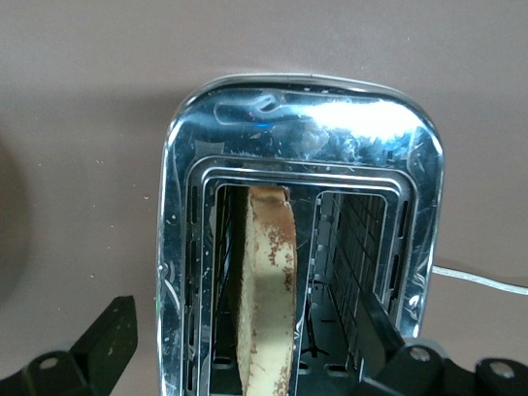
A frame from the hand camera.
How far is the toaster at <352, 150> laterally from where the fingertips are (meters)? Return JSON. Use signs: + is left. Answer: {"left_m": -0.051}
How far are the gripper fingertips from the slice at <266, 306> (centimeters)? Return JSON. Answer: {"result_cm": 0.9}
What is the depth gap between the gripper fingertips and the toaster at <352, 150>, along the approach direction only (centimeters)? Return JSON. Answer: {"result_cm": 2.9}
